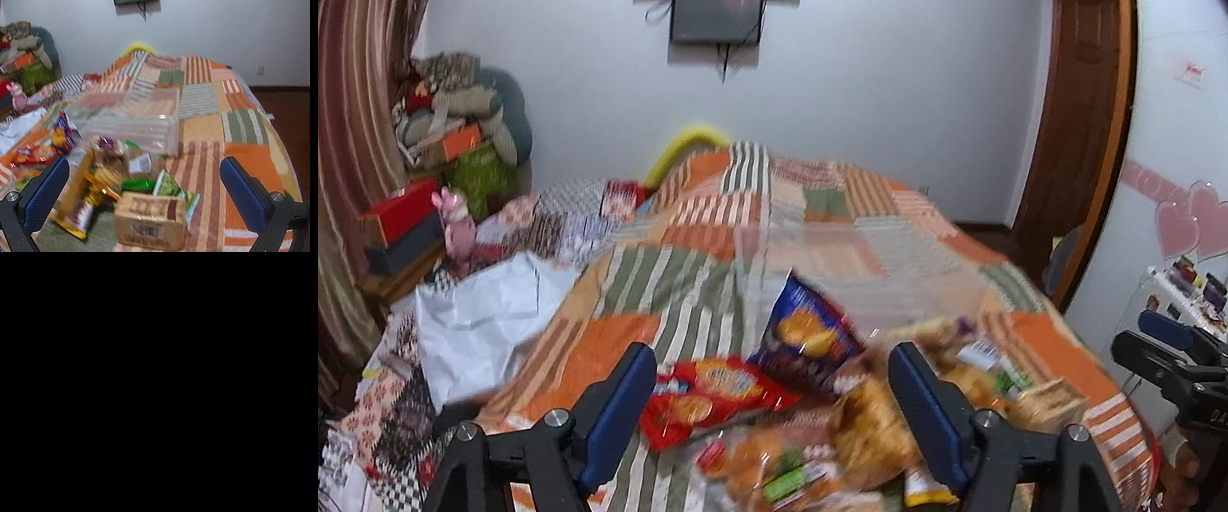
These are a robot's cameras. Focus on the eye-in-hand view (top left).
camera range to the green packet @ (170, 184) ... 226 mm
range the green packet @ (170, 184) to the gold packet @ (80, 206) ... 120 mm
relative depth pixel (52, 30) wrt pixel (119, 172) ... 1238 mm
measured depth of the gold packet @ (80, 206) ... 199 mm
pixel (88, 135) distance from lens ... 338 mm
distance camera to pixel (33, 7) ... 1305 mm
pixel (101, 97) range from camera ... 546 mm
